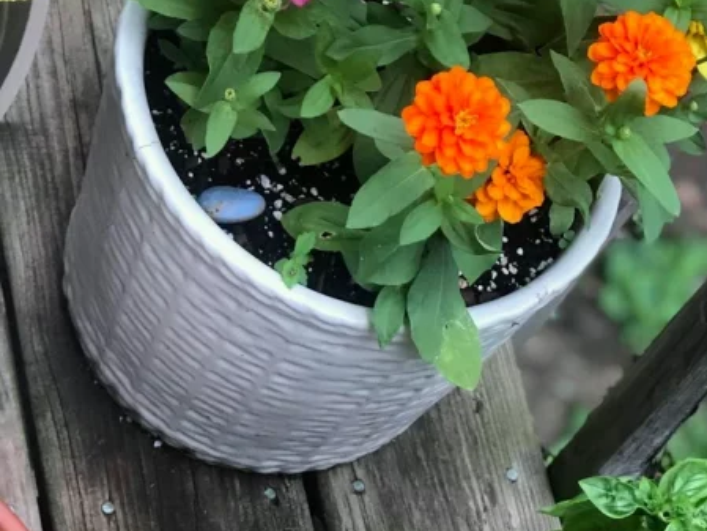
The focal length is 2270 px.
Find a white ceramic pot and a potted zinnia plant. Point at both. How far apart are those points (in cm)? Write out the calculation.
White ceramic pot: pixel (240, 309), depth ≈ 111.5 cm
Potted zinnia plant: pixel (400, 65), depth ≈ 114.2 cm
Offset across the image ≈ 14.4 cm
Depth offset = 114.2 - 111.5 = 2.7 cm
Straight-line distance = √(offset across the image² + depth offset²) = √(14.4² + 2.7²) = 14.7 cm
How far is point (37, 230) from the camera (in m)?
1.275
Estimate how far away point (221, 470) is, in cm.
125.6
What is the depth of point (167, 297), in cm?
114.0
